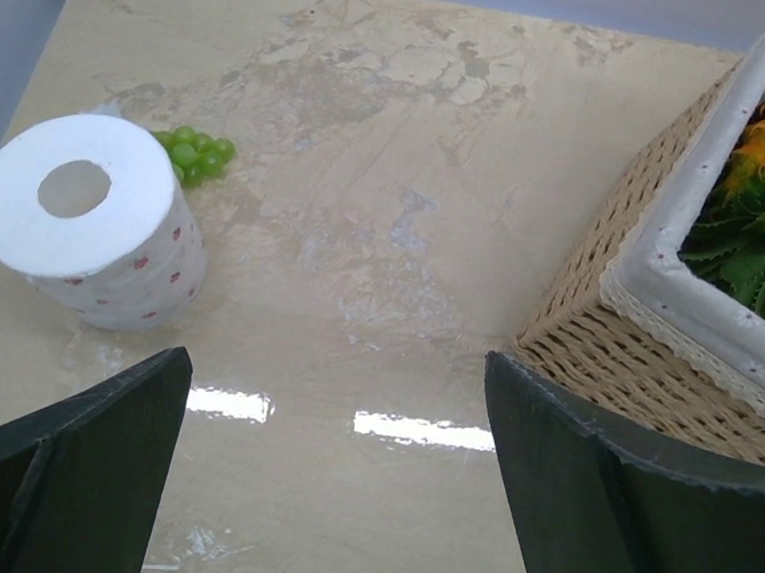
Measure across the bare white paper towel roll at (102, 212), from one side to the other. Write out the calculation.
True span: about 10.9 cm
Edges: (46, 292), (155, 139)
Span in the image = sqrt((155 - 46)^2 + (292 - 139)^2) = 188 px
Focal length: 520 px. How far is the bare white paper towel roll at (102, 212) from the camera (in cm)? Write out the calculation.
Depth = focal length * true span / span in the image = 520 * 10.9 / 188 = 30.1 cm
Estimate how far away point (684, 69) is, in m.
0.536
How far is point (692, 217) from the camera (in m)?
0.246
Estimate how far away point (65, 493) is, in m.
0.085
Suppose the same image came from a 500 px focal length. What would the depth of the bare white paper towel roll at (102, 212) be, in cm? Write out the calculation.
Depth = focal length * true span / span in the image = 500 * 10.9 / 188 = 29.0 cm
